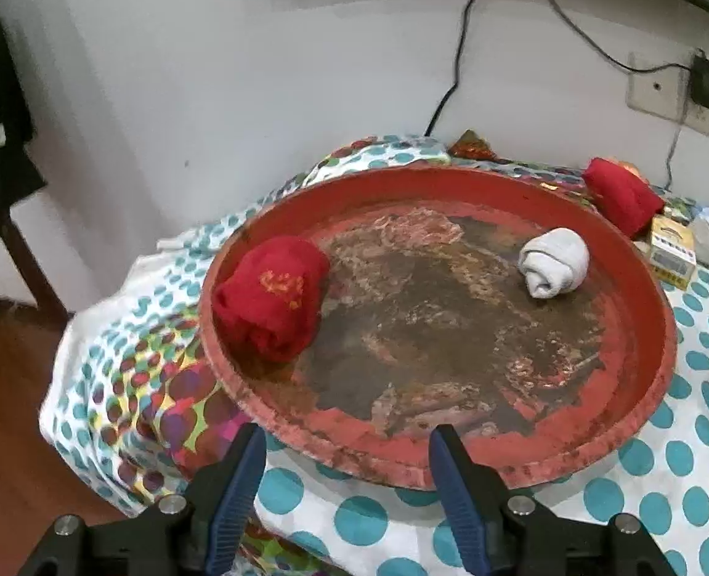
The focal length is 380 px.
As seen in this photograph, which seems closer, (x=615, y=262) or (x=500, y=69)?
(x=615, y=262)

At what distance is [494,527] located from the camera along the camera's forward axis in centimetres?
6.5

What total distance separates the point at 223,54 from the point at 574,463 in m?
0.668

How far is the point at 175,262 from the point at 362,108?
41.6 centimetres

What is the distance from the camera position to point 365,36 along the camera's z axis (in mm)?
449

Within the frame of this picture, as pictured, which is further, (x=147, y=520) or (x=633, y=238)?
(x=633, y=238)

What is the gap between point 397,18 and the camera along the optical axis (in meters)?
0.421

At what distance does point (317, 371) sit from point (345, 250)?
13.3 centimetres

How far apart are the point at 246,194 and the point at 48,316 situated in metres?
0.674

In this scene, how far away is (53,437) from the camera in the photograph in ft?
1.142

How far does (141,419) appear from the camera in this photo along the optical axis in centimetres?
23.0

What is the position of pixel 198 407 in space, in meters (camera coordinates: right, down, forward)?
(-0.094, 0.070, 0.205)

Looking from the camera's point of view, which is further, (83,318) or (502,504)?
(83,318)

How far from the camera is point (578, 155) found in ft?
1.509

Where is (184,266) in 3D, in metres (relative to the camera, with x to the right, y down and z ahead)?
(-0.299, -0.043, 0.622)

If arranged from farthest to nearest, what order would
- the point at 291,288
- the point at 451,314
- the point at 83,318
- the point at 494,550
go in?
the point at 83,318 → the point at 451,314 → the point at 291,288 → the point at 494,550

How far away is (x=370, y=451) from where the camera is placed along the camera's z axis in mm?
176

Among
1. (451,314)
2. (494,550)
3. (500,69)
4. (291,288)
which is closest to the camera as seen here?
(494,550)

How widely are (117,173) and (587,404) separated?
3.015 ft

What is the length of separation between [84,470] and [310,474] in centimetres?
39.7

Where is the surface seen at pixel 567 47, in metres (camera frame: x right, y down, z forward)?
(0.281, -0.331, 0.372)

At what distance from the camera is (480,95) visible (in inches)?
18.10

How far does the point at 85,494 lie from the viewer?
732 millimetres
